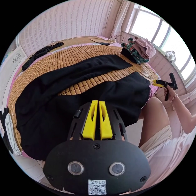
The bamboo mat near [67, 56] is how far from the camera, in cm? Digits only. 48.3
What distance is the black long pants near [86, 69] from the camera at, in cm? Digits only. 34.9
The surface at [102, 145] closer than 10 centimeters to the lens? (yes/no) Yes.
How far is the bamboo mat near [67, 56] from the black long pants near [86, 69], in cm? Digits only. 38.9
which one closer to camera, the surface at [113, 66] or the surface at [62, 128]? surface at [62, 128]
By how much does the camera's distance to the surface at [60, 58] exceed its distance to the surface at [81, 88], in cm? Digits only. 13.8
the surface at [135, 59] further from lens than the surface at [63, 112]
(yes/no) Yes.
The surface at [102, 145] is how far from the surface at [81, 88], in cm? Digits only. 30.9
